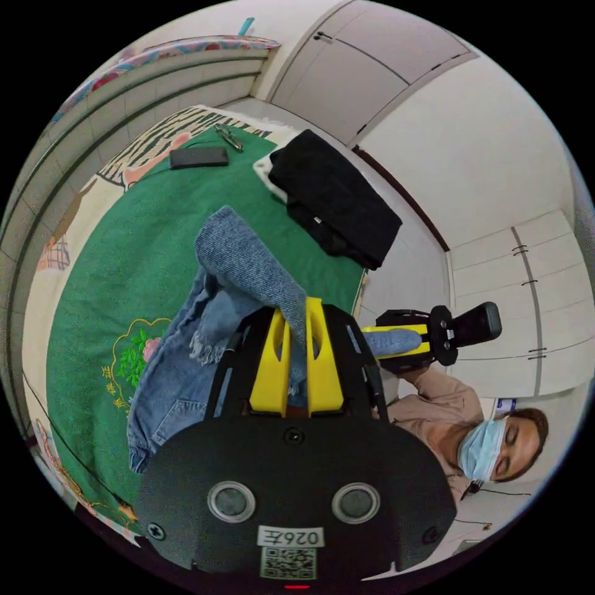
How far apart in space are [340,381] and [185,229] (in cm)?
41.7

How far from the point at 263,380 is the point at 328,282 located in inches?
16.42

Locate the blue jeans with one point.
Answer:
[246,267]

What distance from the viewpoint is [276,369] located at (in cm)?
7.4

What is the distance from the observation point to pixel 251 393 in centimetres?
6.5

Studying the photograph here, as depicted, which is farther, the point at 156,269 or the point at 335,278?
the point at 335,278

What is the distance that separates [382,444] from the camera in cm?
4.2

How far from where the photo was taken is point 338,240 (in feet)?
1.55

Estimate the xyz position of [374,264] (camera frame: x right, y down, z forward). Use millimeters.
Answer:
(235, -118, 509)

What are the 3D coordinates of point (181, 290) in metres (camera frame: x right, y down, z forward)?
(-0.236, -0.022, 0.303)

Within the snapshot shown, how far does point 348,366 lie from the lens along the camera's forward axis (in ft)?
0.25

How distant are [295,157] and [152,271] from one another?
1.461ft

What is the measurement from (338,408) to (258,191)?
50.5 cm

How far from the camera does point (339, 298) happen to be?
0.48 m

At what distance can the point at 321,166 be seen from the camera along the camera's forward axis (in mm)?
415

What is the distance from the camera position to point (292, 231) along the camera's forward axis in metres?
0.44

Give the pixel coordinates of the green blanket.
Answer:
[124,247]

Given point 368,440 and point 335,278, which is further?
point 335,278

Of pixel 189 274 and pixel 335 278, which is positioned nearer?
pixel 189 274
